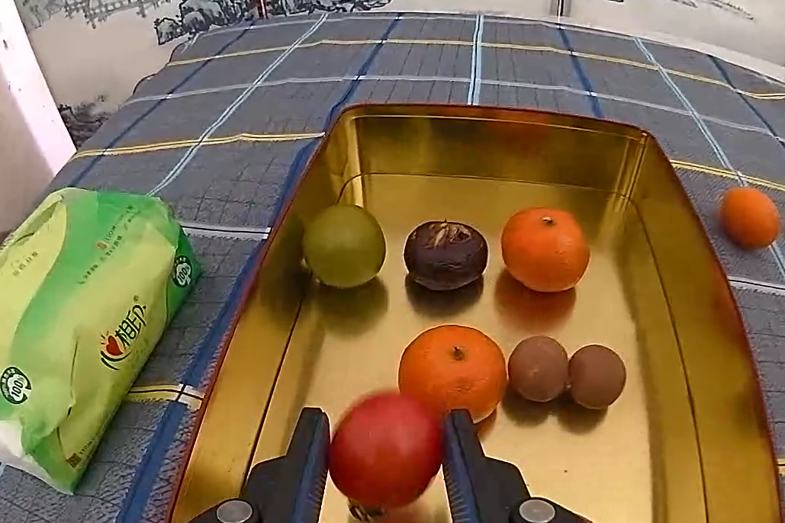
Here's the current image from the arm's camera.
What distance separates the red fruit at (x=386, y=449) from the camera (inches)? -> 3.9 inches
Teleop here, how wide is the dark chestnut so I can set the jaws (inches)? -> 1.5 inches
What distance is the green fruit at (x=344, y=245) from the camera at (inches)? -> 7.8 inches
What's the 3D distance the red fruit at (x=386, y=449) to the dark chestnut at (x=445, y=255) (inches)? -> 4.7 inches
